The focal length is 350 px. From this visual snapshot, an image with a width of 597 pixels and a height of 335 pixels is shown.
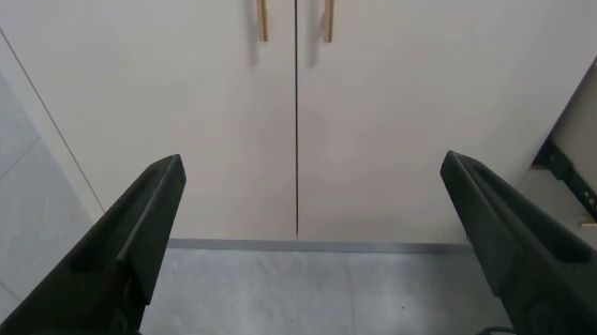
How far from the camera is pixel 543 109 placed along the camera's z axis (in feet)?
1.866

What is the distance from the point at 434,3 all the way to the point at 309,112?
9.18 inches

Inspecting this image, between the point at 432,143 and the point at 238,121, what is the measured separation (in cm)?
33.8

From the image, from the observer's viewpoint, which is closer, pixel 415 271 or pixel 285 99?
pixel 285 99

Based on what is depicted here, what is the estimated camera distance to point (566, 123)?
0.584 metres

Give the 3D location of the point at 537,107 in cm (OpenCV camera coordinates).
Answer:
(37.8, -9.5, 56.6)

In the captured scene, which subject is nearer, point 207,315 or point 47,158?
point 47,158

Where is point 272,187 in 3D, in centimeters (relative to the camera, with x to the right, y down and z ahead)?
(-5.2, 4.1, 70.4)

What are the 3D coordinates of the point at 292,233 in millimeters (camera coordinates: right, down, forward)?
(-16, 153, 805)

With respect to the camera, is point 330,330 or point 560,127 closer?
point 560,127

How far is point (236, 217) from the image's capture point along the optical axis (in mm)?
769

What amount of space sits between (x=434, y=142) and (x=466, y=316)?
45.8cm

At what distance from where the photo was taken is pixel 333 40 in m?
0.500

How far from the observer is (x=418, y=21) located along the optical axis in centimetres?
48.2

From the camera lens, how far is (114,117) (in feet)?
1.939

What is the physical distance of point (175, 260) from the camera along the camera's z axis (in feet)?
3.084

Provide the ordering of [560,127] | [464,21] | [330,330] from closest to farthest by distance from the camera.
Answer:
[464,21]
[560,127]
[330,330]

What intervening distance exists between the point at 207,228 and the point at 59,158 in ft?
1.059

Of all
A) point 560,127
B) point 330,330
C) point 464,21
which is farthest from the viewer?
point 330,330

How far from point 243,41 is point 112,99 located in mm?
246

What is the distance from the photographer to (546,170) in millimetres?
649

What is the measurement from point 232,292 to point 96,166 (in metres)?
0.437

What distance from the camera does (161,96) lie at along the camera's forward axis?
56.5 cm
